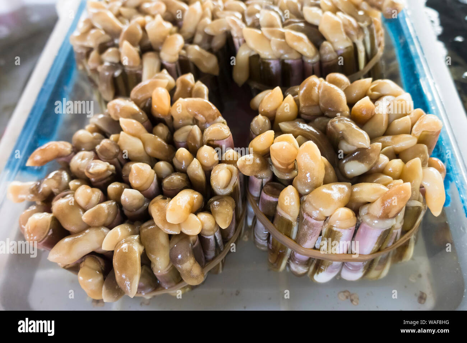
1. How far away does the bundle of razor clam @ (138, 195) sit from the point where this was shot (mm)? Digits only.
232
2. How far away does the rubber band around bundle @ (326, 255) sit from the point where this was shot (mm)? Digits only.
237
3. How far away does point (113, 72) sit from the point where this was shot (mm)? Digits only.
312
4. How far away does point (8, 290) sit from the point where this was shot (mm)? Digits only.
273
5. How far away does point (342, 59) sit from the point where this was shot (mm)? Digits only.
301
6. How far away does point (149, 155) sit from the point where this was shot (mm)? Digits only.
254
